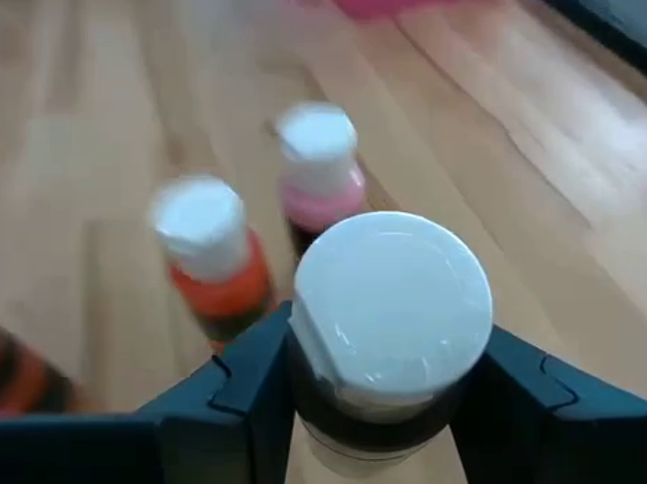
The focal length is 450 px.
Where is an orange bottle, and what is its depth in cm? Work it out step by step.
Position in the image: (218, 271)
Edge pixels: (171, 278), (258, 238)
Size in the image = √((258 − 171)² + (278 − 238)²) = 96 px
Actual size ≈ 3.2 cm
Depth = focal length × actual size ÷ size in the image = 450 × 3.2 ÷ 96 = 15.0 cm
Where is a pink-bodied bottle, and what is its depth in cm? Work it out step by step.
Position in the image: (321, 180)
Edge pixels: (279, 183), (358, 169)
Size in the image = √((358 − 279)² + (183 − 169)²) = 80 px
Actual size ≈ 3.0 cm
Depth = focal length × actual size ÷ size in the image = 450 × 3.0 ÷ 80 = 16.9 cm
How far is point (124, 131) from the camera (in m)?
0.32
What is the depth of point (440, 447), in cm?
18.6
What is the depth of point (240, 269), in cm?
15.1
